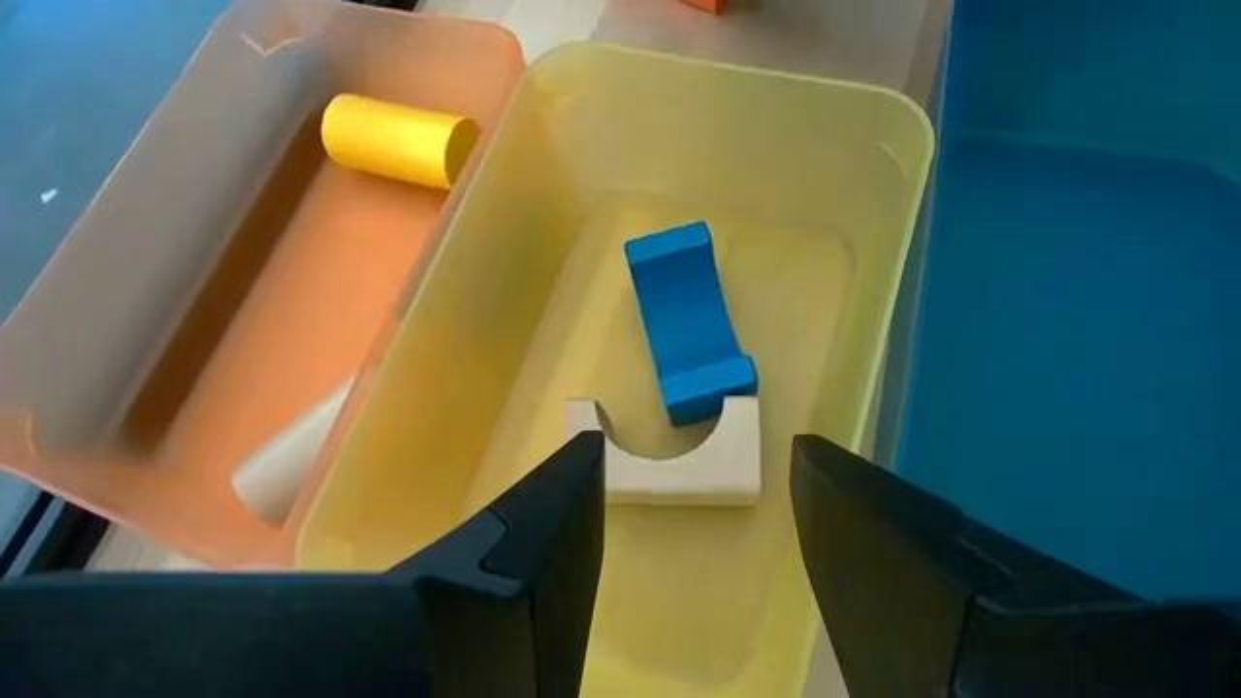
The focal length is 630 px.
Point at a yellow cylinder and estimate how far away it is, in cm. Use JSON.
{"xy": [396, 142], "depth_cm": 24.8}
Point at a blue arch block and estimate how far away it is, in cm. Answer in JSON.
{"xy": [683, 318], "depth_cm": 20.7}
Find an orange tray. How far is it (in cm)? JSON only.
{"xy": [214, 332], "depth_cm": 25.8}
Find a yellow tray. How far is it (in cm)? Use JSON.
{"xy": [834, 175], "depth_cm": 21.0}
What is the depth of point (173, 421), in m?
0.249
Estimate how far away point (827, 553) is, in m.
0.089
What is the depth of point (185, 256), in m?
0.240
